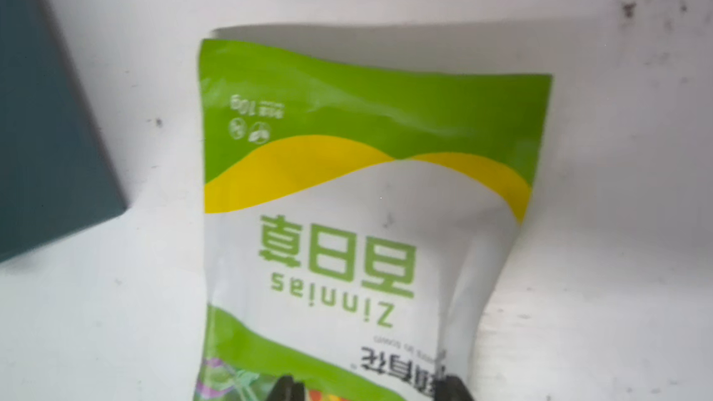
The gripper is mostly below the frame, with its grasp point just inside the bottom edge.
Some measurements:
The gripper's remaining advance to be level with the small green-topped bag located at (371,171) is 5.6cm.
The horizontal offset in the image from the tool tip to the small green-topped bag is 0.3cm right.
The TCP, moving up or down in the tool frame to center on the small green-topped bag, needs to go 2.5cm up.
